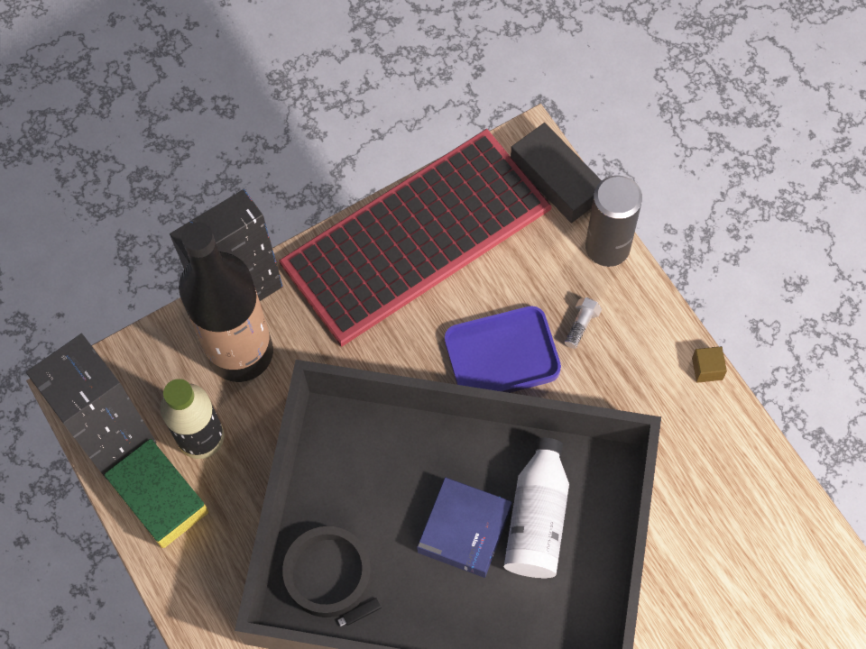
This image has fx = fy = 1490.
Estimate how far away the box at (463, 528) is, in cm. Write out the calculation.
Actual size ≈ 8.7 cm
Edges: (450, 565), (478, 489)
Size in the image = √((478 - 450)² + (565 - 489)²) = 81 px
Distance from the camera = focal length · actual size / size in the image = 1490 · 8.7 / 81 = 160.0 cm
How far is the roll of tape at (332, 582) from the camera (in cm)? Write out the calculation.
Actual size ≈ 9.5 cm
Edges: (307, 532), (347, 611)
Size in the image = √((347 - 307)² + (611 - 532)²) = 89 px
Distance from the camera = focal length · actual size / size in the image = 1490 · 9.5 / 89 = 159.0 cm
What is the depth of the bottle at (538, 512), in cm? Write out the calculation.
Actual size ≈ 15.0 cm
Edges: (529, 576), (549, 438)
Size in the image = √((549 - 529)² + (576 - 438)²) = 139 px
Distance from the camera = focal length · actual size / size in the image = 1490 · 15.0 / 139 = 160.8 cm
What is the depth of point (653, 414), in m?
1.67
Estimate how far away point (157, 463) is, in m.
1.63
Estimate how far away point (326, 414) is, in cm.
167.9
